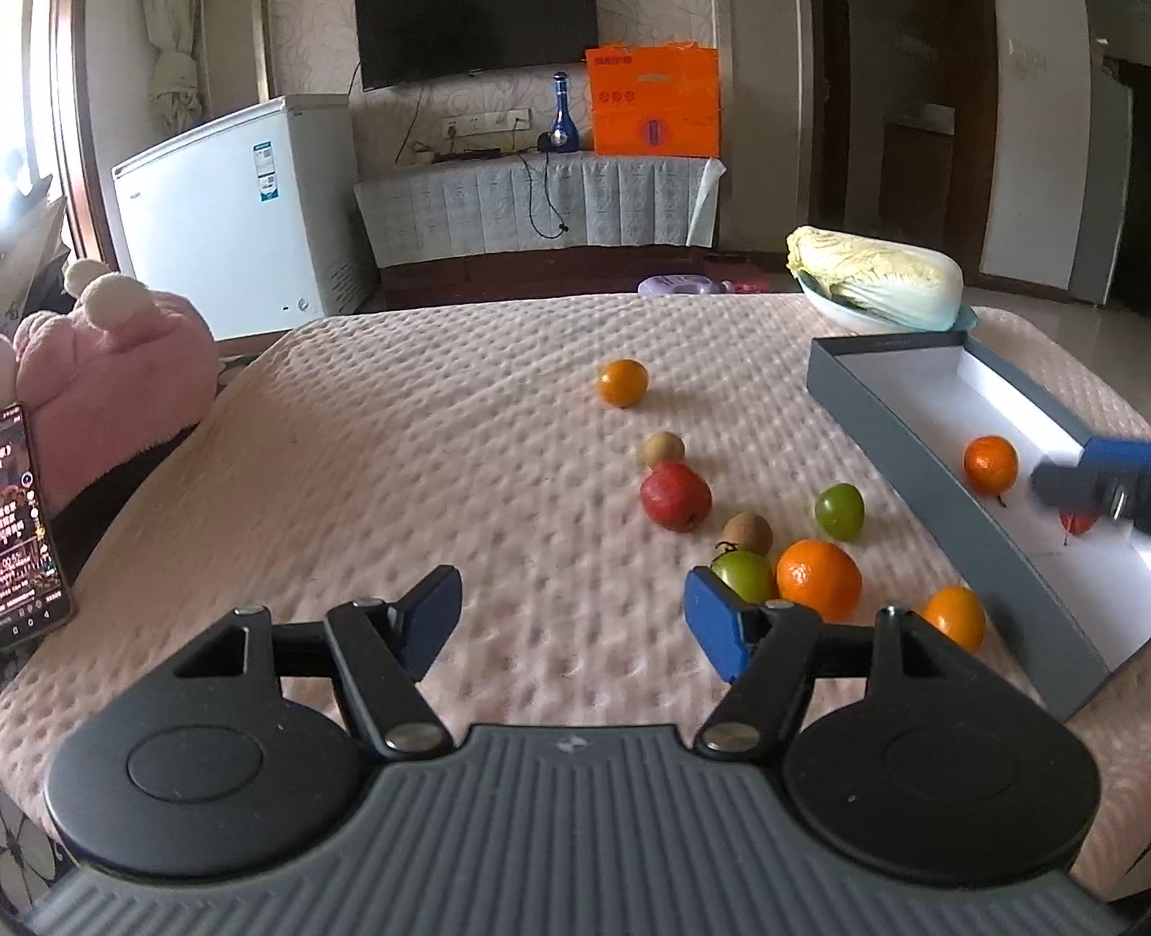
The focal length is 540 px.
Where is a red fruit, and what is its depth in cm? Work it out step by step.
Position in the image: (673, 495)
Opposite edges: (647, 475), (703, 520)
Size in the image = √((703 - 647)² + (520 - 475)²) = 72 px
Real size ≈ 3.6 cm
Depth = focal length × real size / size in the image = 540 × 3.6 / 72 = 27.0 cm
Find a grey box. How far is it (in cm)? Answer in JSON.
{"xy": [989, 544], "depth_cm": 19.8}
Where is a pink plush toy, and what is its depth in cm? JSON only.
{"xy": [126, 407], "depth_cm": 29.0}
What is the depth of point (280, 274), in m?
1.52
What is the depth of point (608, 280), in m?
1.76
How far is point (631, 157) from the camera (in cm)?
150.9
